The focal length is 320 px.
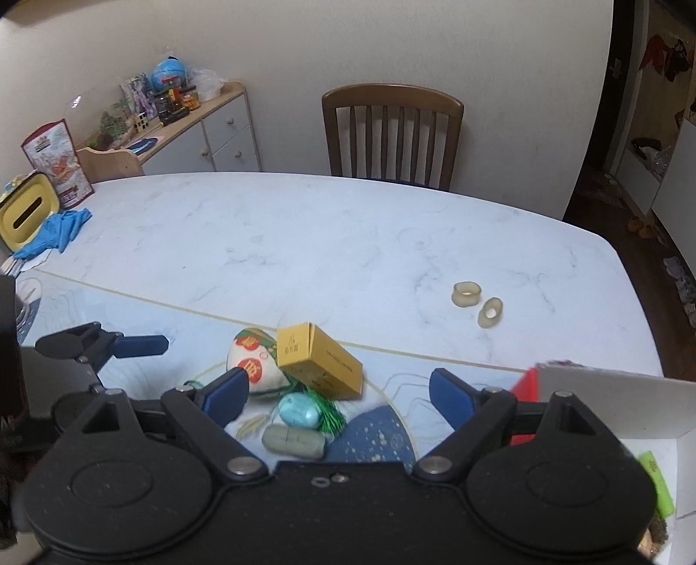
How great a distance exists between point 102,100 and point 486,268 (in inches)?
44.07

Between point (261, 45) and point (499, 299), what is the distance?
1.133 m

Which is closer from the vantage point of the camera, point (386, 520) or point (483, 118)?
point (386, 520)

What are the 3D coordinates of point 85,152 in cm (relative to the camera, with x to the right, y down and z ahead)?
(-67.7, -38.0, 58.8)

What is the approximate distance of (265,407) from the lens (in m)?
0.276

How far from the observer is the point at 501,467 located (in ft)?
0.171

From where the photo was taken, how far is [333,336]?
323 millimetres

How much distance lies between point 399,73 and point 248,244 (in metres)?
0.861

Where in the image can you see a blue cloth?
(52,230)

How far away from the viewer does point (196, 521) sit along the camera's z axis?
0.128 feet

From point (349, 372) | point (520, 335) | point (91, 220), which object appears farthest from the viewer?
point (91, 220)

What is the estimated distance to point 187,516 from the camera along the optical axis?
0.039 m

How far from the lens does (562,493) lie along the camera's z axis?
4.1 cm

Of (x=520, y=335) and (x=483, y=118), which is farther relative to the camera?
(x=483, y=118)

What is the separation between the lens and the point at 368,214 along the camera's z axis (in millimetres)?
449

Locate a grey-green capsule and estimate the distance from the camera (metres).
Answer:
(294,441), 0.239 metres

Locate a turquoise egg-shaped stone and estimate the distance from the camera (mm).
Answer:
(300, 411), 251 mm

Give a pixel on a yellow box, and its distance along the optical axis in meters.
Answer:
(320, 363), 0.230 meters

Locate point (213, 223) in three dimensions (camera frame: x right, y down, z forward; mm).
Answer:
(-198, -113, 461)

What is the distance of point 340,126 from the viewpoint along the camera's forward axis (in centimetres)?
100.7

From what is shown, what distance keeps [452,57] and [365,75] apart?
30.1 cm

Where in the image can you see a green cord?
[332, 416]
